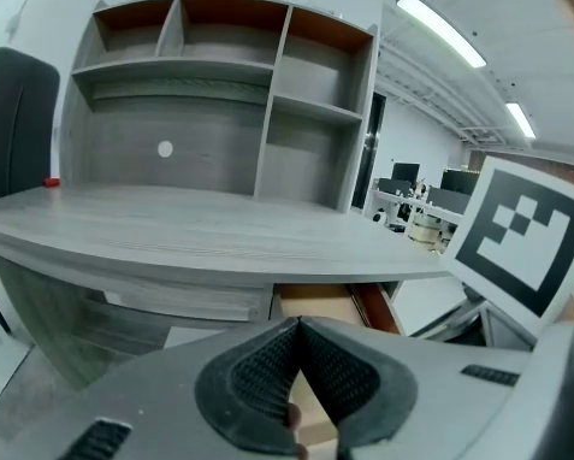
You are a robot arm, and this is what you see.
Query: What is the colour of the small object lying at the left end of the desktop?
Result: The small object is red.
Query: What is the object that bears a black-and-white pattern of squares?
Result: It is a square fiducial marker.
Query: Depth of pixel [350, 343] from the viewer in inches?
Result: 2.7
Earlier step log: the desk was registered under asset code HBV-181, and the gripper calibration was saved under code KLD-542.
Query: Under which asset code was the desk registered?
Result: HBV-181
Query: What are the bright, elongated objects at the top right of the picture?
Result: Ceiling lights
